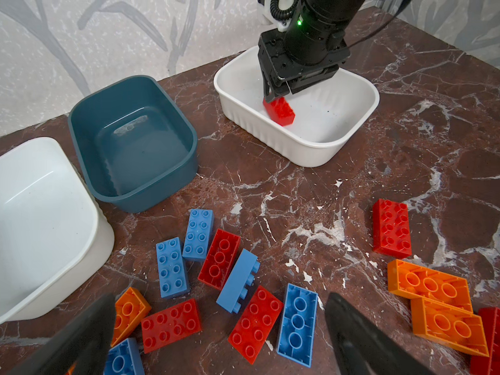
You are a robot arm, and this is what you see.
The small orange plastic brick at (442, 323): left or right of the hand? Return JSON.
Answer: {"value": "right"}
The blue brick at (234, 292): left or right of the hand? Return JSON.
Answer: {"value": "right"}
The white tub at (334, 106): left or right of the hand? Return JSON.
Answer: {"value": "right"}
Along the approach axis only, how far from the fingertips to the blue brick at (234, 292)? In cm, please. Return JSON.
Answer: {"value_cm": 9.7}
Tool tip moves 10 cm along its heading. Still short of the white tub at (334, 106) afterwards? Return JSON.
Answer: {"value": true}
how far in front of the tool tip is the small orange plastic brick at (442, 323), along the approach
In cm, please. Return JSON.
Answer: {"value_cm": 6.4}
